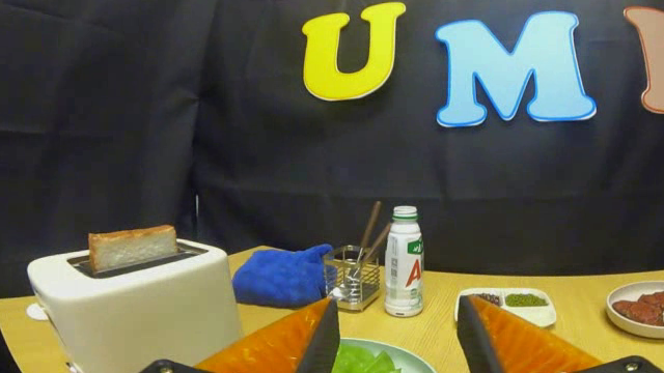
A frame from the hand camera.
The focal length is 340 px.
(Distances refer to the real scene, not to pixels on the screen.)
### I'd like to know the distance between point (224, 0) and point (408, 367).
around 55.0 inches

### So how much further back is point (224, 0) than point (408, 367), then?
around 30.4 inches

### At what distance from the camera does point (420, 33) appear?
around 28.2 inches

### quick q: point (524, 213) farther from cam than point (438, 154)?
no

### Check whether the distance from the camera to point (360, 206) is below 20 inches.
no

